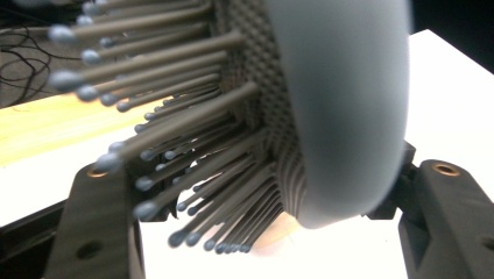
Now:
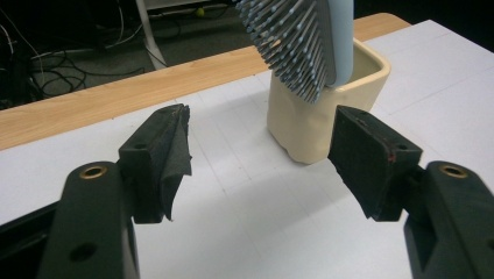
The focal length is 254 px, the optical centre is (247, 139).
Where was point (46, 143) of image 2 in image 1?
out of view
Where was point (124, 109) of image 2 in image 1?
[33, 145]
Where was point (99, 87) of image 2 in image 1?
[5, 110]
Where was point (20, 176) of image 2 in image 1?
out of view
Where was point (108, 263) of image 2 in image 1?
on the gripper
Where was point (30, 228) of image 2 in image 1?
on the gripper
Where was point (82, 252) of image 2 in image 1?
on the gripper
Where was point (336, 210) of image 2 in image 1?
out of view
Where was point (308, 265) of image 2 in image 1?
out of view
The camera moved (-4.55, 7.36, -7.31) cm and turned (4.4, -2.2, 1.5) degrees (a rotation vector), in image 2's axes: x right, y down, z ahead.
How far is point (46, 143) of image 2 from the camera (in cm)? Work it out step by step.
Match in image 1: out of view, so can't triangulate
Depth by eye ≈ 28.0 cm
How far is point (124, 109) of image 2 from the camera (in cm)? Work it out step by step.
Match in image 1: (33, 145)
Lens distortion: small
With the camera's turn undone = (33, 145) rotated by (-4.4, 2.2, -1.5) degrees = (49, 169)
Disparity in x = 49 - 124 = -75 px
Pixels from centre = 49 - 247 = -198 px
Depth = (focal length × move right - pixels from centre × move ahead) / disparity = (254 × (-4.55) - (-198) × (-7.31)) / (-75) = (-1155.7 - 1447.38) / (-75) = -2603.08 / (-75) = 34.7 cm
